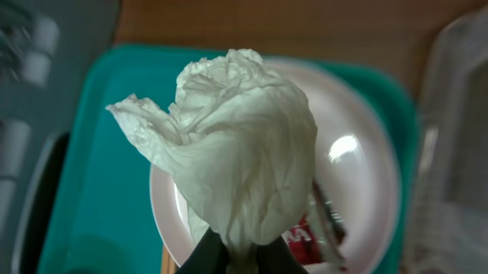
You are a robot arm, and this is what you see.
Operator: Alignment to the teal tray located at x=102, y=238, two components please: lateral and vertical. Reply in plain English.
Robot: That's 13.6 cm left and 11.9 cm down.
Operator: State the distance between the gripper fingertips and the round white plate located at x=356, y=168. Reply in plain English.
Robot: Around 11.4 cm, I'd say.
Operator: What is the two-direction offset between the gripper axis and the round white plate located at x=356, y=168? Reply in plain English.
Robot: The in-plane displacement from the gripper axis to the round white plate located at x=356, y=168 amounts to 8.0 cm right and 2.2 cm down.
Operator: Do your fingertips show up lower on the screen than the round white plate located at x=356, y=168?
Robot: Yes.
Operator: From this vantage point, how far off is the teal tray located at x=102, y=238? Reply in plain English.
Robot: The camera is 23.8 cm from the teal tray located at x=102, y=238.
